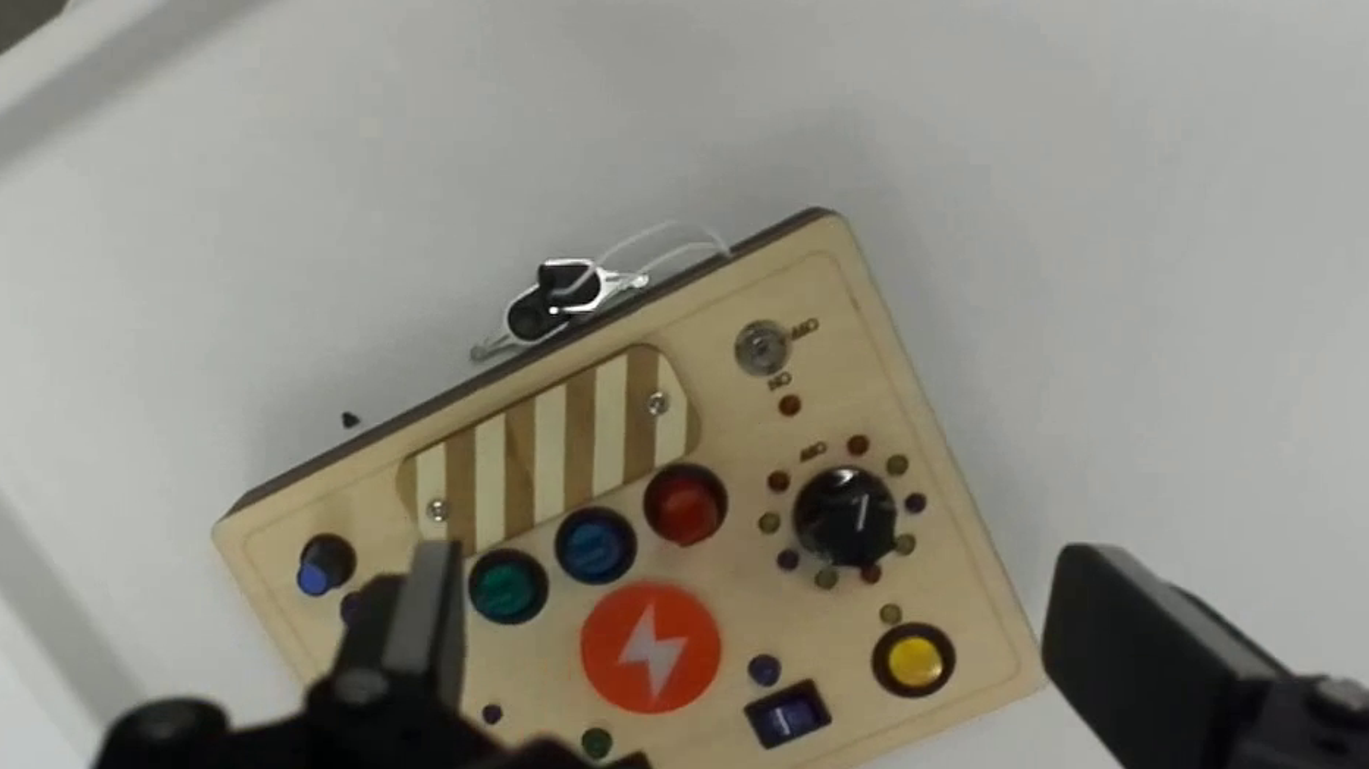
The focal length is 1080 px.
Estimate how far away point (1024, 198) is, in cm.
29.9
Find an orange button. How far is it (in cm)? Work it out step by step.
Location: (647, 631)
Edges: (581, 648), (721, 648)
Size in the image = 721 - 581 = 140 px
True size ~ 3.9 cm
Distance from the camera = focal length * true size / size in the image = 1080 * 3.9 / 140 = 30.1 cm
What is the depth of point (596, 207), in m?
0.307
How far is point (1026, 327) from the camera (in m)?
0.308
